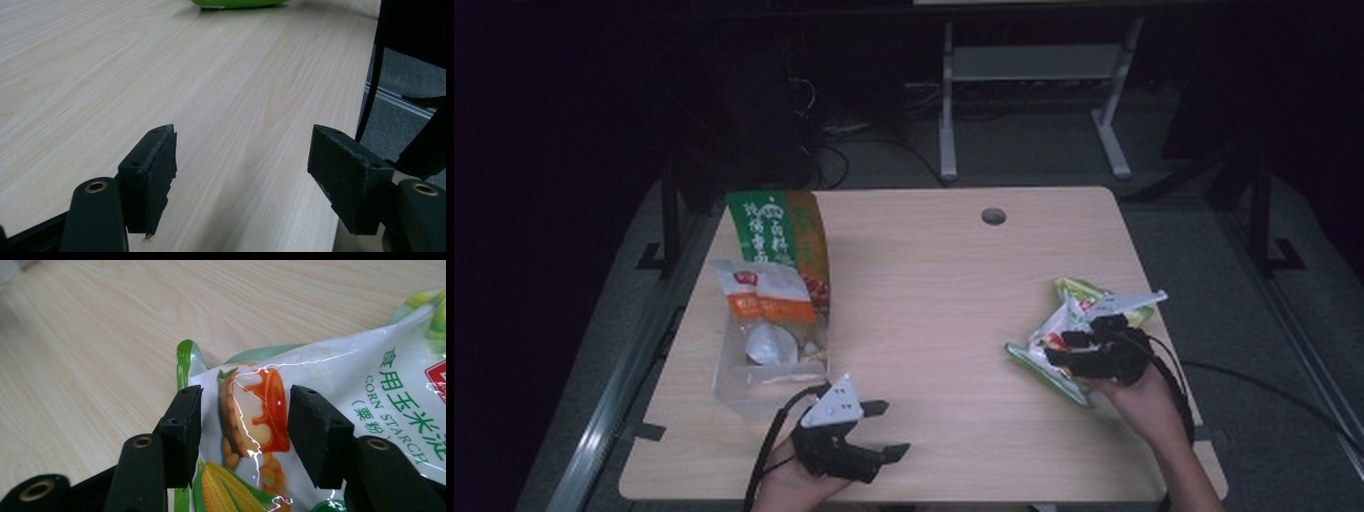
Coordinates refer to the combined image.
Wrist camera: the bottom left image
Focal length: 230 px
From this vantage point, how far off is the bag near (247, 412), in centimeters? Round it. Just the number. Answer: 10
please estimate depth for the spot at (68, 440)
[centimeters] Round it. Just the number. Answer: 17
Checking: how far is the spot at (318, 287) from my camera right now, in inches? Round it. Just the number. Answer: 8
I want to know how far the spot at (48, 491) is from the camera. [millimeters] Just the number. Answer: 51
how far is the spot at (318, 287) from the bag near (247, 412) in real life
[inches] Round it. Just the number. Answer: 6
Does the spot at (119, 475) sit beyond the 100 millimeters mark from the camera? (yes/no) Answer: No.
